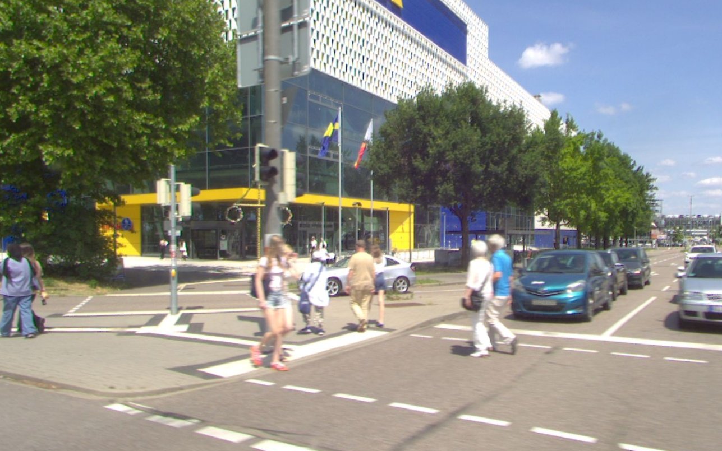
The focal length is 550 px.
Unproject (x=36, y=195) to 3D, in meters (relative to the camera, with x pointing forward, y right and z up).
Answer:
(23.34, -13.13, 1.14)

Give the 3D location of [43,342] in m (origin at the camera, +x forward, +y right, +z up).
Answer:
(8.85, -4.92, -1.77)

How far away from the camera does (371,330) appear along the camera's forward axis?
10.4 meters

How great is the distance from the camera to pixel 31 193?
905 inches

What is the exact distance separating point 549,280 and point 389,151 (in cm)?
2270

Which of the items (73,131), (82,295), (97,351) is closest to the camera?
(97,351)

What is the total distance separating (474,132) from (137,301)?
18.1 m

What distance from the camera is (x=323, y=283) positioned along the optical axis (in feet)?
33.6

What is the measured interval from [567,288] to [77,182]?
18.0 m

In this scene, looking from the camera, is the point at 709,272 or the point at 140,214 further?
the point at 140,214

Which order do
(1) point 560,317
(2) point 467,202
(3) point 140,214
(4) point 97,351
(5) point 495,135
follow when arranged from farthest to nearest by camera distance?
(3) point 140,214, (2) point 467,202, (5) point 495,135, (1) point 560,317, (4) point 97,351

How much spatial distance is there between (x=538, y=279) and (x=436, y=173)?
18.3 meters

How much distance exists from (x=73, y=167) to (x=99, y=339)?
12.8 m

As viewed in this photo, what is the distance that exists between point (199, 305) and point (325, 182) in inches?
2088

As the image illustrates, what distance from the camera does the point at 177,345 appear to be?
362 inches

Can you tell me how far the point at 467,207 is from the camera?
33.5 m

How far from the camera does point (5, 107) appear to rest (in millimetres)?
20171

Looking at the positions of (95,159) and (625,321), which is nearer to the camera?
(625,321)

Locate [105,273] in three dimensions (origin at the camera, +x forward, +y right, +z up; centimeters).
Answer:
(2344, -1052, -195)

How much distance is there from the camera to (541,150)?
29.8m

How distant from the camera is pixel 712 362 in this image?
23.5 feet

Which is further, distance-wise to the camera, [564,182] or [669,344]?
[564,182]

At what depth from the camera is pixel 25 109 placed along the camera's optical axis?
19360 millimetres
